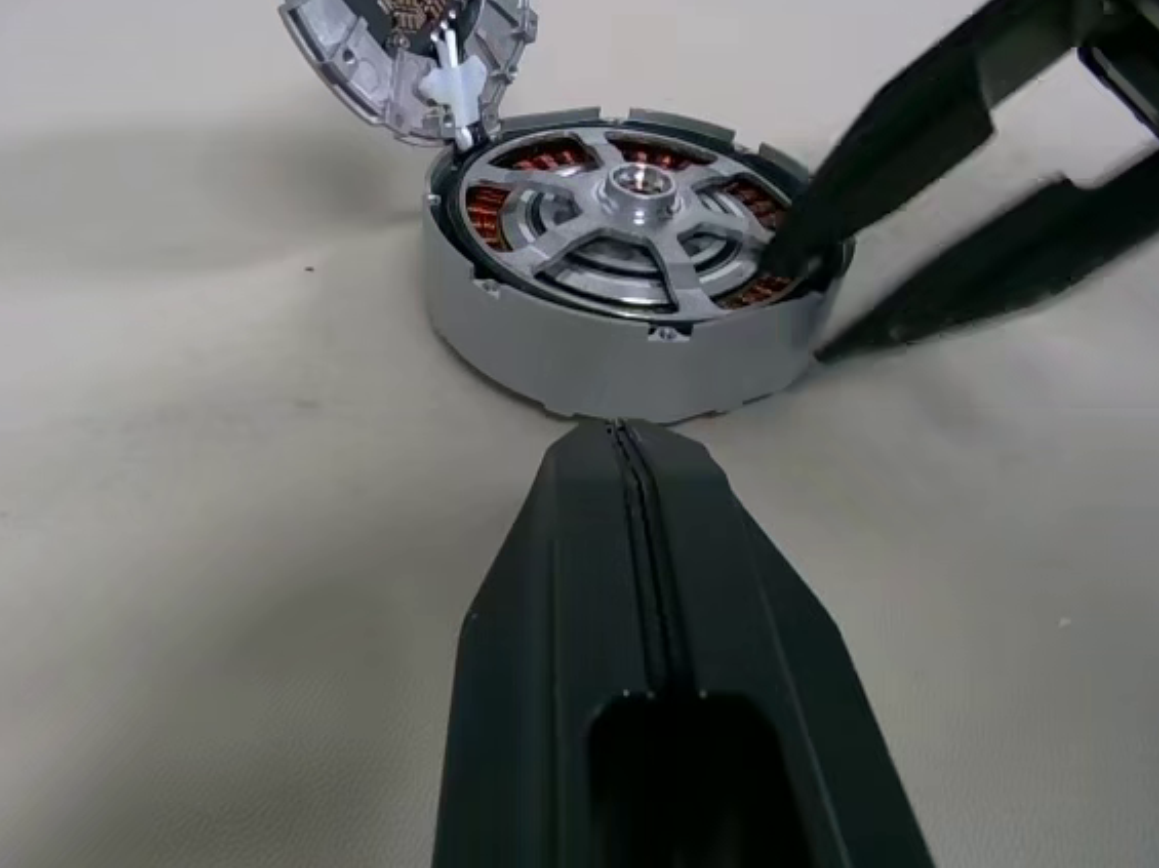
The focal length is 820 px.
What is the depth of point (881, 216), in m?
0.16
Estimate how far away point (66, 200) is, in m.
0.20
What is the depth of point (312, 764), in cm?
10.8
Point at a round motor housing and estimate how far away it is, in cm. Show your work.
Pixel: (593, 243)
Edges: (425, 251), (840, 279)
Apparent size = sqrt((840 - 425)^2 + (279 - 251)^2) = 416 px
True size ≈ 8.4 cm
Distance = focal length * true size / apparent size = 820 * 8.4 / 416 = 16.6 cm
